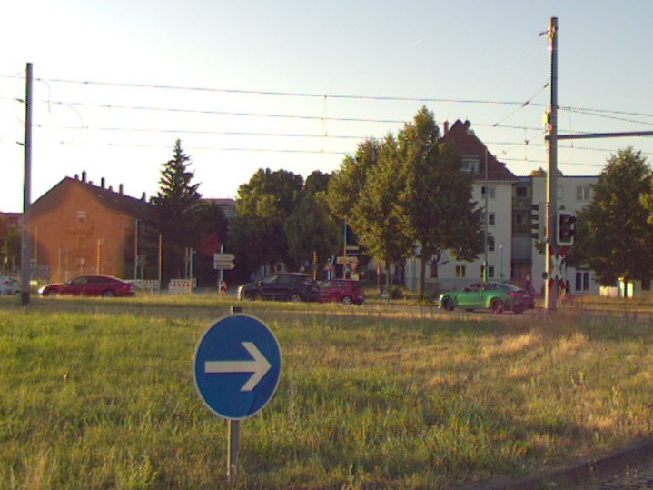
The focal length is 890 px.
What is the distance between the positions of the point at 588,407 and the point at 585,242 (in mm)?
54005

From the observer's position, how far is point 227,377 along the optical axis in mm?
5230

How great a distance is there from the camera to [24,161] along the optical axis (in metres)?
33.5

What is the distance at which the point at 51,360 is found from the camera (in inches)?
375

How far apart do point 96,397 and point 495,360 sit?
5940 mm

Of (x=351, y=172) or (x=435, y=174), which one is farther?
(x=351, y=172)

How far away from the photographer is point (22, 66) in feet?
110

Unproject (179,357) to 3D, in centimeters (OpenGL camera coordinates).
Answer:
(-82, -60, -499)

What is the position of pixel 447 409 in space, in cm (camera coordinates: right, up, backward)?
(97, -126, -710)

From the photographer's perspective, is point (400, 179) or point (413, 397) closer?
point (413, 397)

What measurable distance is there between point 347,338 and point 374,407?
285 inches

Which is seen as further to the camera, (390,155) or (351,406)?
(390,155)

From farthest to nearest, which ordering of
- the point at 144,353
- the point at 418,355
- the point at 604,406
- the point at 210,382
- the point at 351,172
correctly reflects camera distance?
1. the point at 351,172
2. the point at 418,355
3. the point at 144,353
4. the point at 604,406
5. the point at 210,382

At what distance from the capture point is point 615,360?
483 inches

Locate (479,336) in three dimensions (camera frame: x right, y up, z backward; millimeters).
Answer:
(2681, -1545, -15653)

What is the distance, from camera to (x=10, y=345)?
10803mm

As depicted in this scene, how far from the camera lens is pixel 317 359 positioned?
10859 millimetres

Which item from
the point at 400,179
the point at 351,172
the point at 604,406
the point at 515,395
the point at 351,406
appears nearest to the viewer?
the point at 351,406

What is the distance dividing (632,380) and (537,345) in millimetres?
4143

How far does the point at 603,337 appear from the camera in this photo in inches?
635

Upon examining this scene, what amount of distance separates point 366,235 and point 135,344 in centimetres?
5030

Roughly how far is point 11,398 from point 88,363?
87.0 inches

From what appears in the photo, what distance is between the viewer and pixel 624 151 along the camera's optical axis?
60796mm
